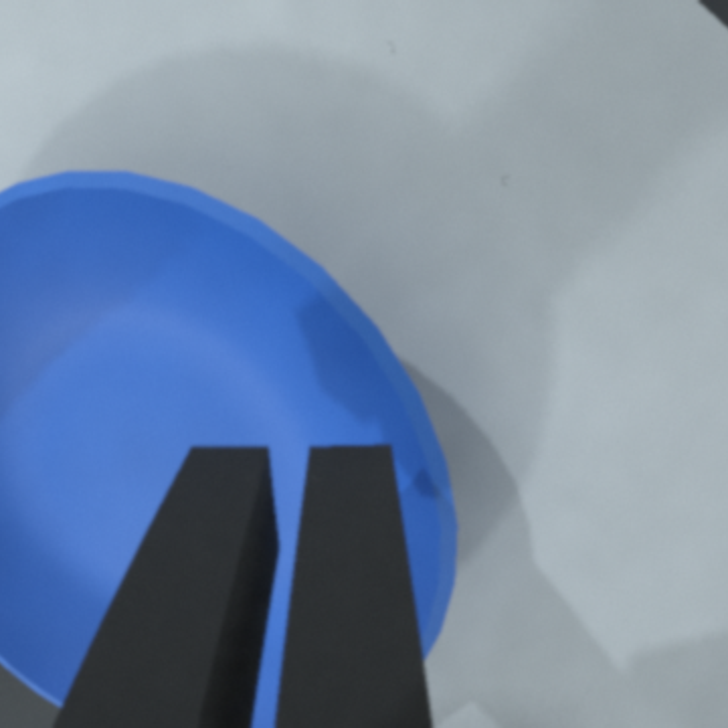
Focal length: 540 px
alignment move for the bowl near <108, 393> (centimetres)?
Go 4.8 centimetres to the left and 0.3 centimetres up.

State the lateral offset of pixel <722, 85> with respect to the gripper tips. Give it in centimetres.
Maybe 9.5 centimetres to the right.

Which horizontal and vertical shift centers the end effector on pixel <474, 338> (centimetres)?
You'd go 3.5 centimetres to the right and 1.7 centimetres up.

How much farther forward along the gripper's axis is the bowl than the fingertips (centimetres)?
3.5 centimetres along the approach axis.

In the gripper's frame of reference, is pixel <722, 85> up or down from the jaws' axis, and how much (centimetres)?
7.9 centimetres up in the tool frame.

How far from the camera would you say pixel <474, 338> is (centimetres)?
Looks like 11.0 centimetres.

